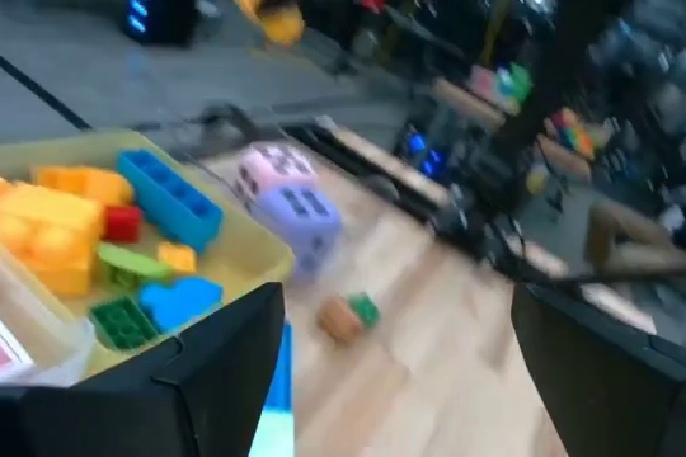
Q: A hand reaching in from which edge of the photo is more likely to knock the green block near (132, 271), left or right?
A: left
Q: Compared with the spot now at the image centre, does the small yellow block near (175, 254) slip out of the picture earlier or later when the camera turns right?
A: earlier
